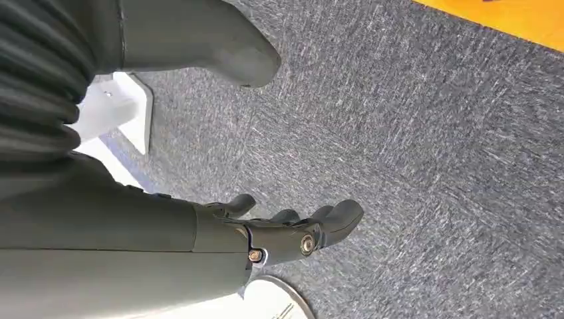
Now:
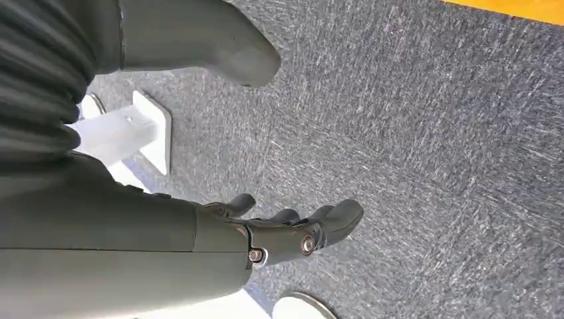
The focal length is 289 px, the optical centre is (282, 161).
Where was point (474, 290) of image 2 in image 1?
[430, 278]
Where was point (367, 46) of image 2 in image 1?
[350, 41]
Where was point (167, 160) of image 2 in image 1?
[146, 139]
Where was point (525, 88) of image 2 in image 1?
[489, 94]
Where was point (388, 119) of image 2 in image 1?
[365, 115]
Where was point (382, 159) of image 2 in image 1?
[357, 152]
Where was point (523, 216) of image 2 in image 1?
[478, 213]
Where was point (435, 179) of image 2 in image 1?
[404, 174]
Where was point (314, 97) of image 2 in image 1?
[296, 87]
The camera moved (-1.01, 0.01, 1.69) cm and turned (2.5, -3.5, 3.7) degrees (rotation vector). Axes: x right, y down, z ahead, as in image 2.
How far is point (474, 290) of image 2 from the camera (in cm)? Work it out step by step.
Match in image 1: (430, 278)
Lens distortion: small
Without the rotation = (430, 278) rotated by (-2.5, 3.5, -3.7) degrees = (464, 286)
Shift in x = 464 − 474 = -10 px
Pixels from centre = 464 − 282 = 182 px
Depth = (focal length × move right − pixels from centre × move ahead) ÷ shift = (289 × (-1.01) − 182 × 1.69) ÷ (-10) = (-291.89 − 307.58) ÷ (-10) = -599.47 ÷ (-10) = 59.9 cm
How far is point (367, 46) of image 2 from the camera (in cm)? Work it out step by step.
Match in image 1: (350, 41)
Lens distortion: small
Without the rotation = (350, 41) rotated by (-2.5, 3.5, -3.7) degrees = (360, 49)
Shift in x = 360 − 367 = -7 px, too small to triangulate
Estimated depth ≈ 58.8 cm
